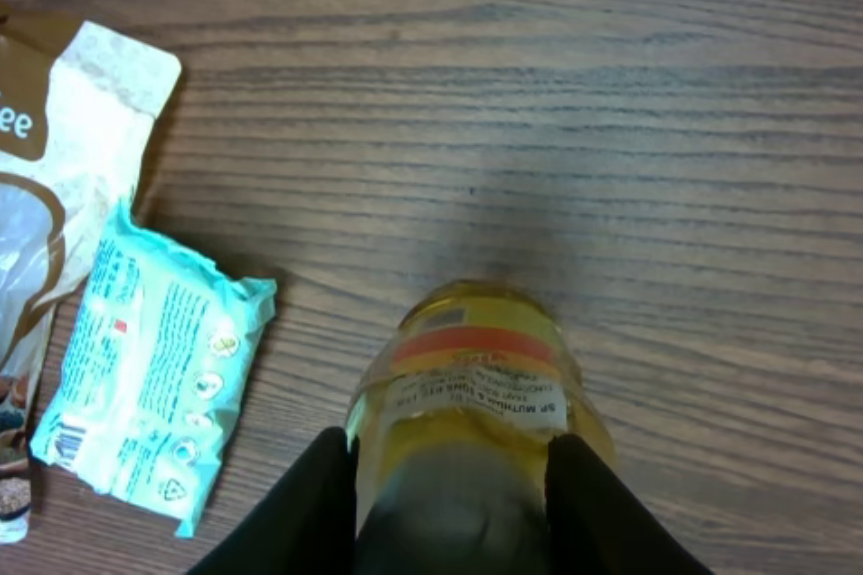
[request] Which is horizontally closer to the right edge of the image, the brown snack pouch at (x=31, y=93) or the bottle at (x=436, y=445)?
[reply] the bottle
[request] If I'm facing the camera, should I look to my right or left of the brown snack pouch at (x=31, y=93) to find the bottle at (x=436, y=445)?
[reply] left
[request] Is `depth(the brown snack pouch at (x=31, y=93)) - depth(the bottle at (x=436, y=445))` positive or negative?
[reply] positive
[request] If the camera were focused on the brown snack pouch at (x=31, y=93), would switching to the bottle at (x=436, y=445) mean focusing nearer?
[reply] yes
